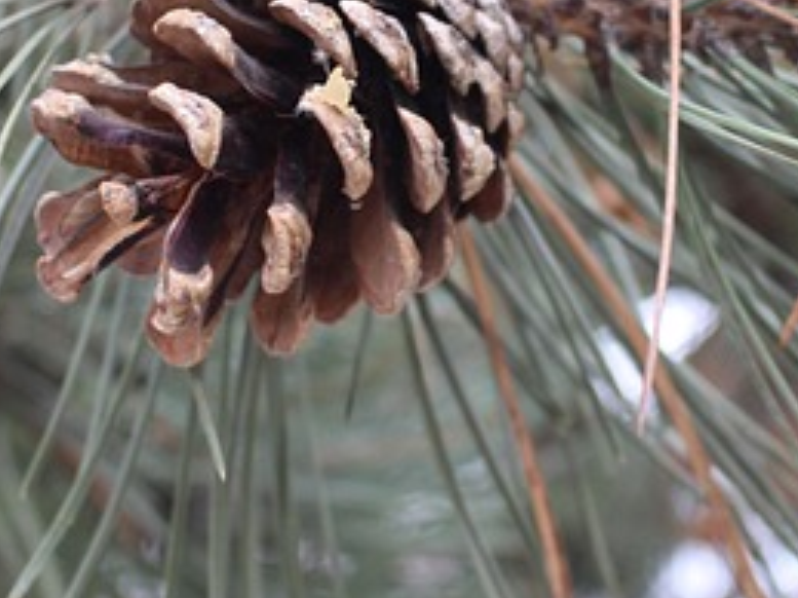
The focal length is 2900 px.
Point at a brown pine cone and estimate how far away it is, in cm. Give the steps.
Location: (291, 134)
Opposite edges: (38, 269), (506, 10)
Size in pixels = sqrt((506 - 38)^2 + (269 - 10)^2) = 535 px
Actual size ≈ 6.2 cm
Distance from the camera = focal length * actual size / size in pixels = 2900 * 6.2 / 535 = 33.6 cm
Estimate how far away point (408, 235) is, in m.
0.33
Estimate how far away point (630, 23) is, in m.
0.38
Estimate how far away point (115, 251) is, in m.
0.34
